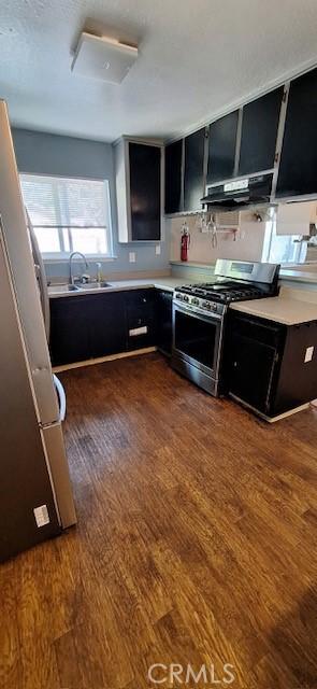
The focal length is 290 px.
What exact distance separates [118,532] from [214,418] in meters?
1.17

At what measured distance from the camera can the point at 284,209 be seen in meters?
2.68

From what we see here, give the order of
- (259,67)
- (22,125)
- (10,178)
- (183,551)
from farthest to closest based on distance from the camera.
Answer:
(22,125) → (259,67) → (183,551) → (10,178)

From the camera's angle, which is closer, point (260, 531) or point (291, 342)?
point (260, 531)

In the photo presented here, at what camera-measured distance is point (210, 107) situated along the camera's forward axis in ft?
7.93

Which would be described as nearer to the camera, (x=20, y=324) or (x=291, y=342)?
(x=20, y=324)

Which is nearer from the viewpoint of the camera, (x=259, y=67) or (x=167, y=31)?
(x=167, y=31)

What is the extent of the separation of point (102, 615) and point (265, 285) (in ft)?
8.02

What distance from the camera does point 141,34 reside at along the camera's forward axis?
155 cm

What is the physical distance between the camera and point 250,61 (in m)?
1.80

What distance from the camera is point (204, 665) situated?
38.2 inches

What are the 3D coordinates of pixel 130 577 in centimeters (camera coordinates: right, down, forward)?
(-12, 100, 123)

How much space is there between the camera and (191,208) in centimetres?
307

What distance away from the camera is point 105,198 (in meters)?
3.46

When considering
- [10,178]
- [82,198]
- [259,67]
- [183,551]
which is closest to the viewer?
[10,178]

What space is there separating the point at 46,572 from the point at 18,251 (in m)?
1.33

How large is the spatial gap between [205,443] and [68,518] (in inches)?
40.3

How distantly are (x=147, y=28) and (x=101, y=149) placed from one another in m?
1.94

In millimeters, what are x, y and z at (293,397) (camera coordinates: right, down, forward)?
(1079, 424, 2287)

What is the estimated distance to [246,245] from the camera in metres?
4.28

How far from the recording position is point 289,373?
6.98ft

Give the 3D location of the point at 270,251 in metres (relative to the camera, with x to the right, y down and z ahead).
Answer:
(1.95, -1.62, 5.02)

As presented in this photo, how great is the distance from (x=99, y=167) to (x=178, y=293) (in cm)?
181
